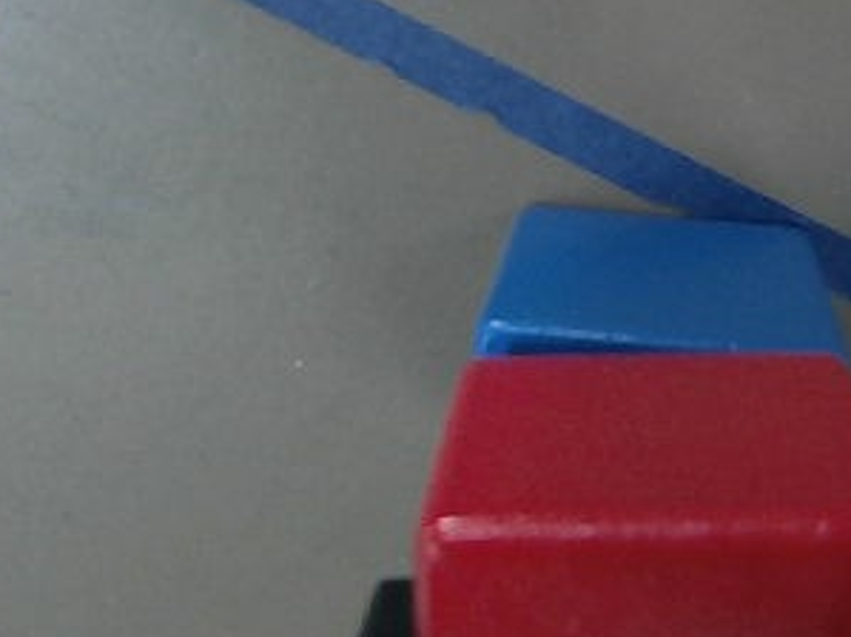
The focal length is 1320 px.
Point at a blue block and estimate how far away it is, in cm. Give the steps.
Location: (593, 282)
Opposite edges: (497, 279), (824, 282)
Span in the image = sqrt((824 - 497)^2 + (282 - 279)^2) = 327 px
Actual span ≈ 4.8 cm
Distance = focal length * actual span / span in the image = 1320 * 4.8 / 327 = 19.4 cm
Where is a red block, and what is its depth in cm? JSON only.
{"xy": [681, 553], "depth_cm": 12.9}
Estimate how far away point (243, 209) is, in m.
0.225
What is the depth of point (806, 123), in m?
0.214
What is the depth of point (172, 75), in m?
0.219
